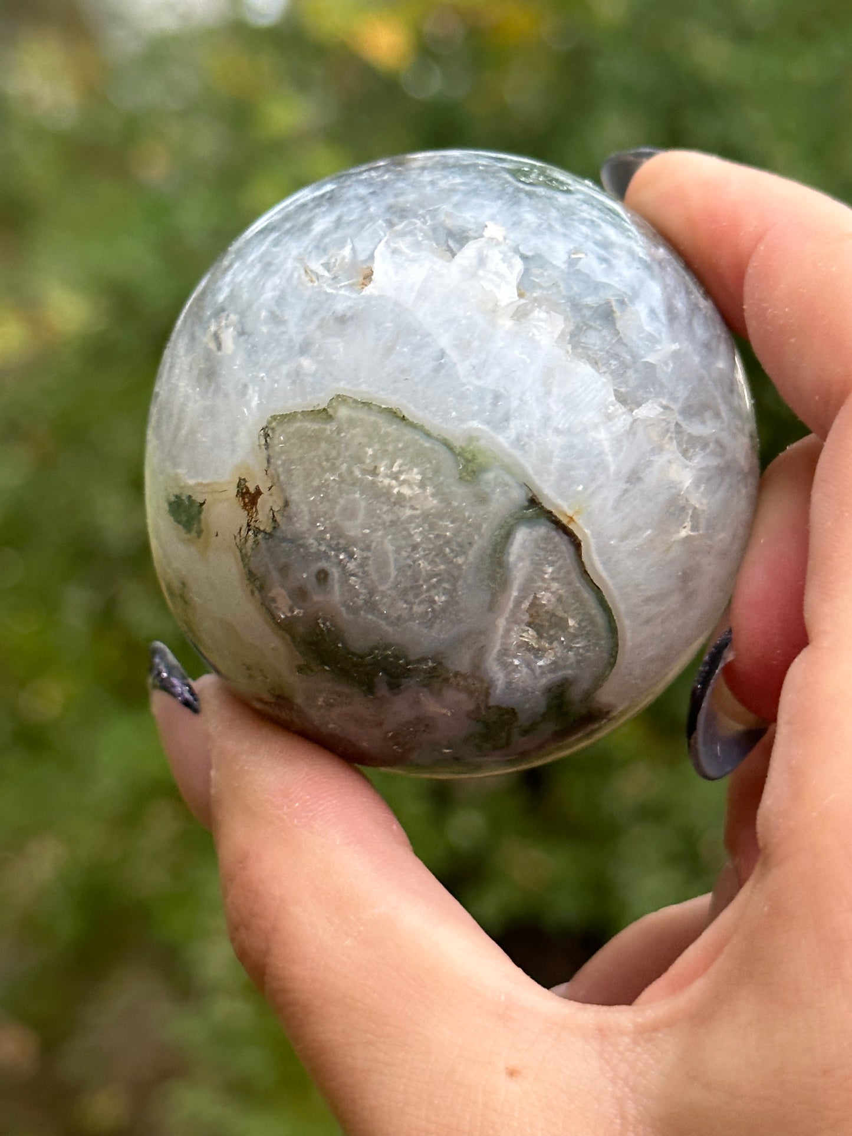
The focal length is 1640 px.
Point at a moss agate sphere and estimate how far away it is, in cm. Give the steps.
Pixel: (451, 465)
Endpoints: (397, 764), (501, 155)
Span in pixels = √((501 − 397)² + (764 − 155)²) = 618 px
Real span ≈ 6.0 cm
Depth = focal length × real span / span in pixels = 1640 × 6.0 / 618 = 15.9 cm
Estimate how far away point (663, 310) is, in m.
0.164
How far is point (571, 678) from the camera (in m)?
0.164
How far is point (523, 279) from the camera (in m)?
0.158
